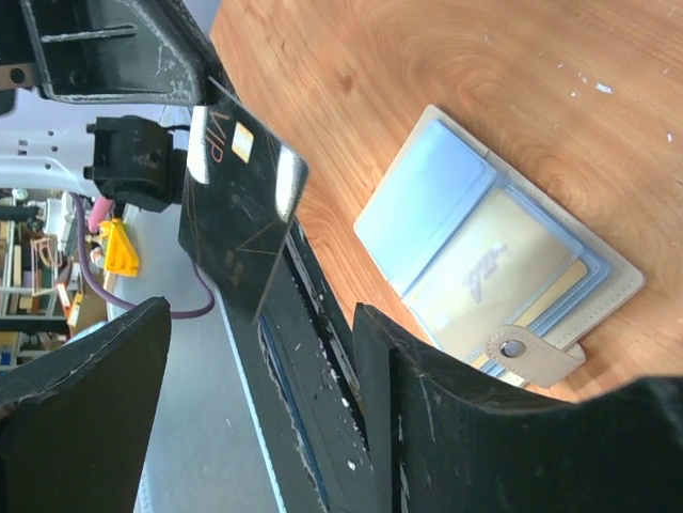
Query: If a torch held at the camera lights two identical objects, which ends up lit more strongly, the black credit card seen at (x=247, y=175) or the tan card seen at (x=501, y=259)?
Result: the black credit card
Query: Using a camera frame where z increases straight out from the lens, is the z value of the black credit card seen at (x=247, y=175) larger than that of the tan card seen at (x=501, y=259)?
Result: no
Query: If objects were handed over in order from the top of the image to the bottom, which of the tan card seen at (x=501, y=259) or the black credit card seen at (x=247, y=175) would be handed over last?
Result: the tan card
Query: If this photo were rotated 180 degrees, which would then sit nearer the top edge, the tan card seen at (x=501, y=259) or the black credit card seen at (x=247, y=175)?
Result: the tan card
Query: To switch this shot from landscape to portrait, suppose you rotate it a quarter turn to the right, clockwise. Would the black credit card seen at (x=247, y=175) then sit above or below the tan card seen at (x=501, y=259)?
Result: above
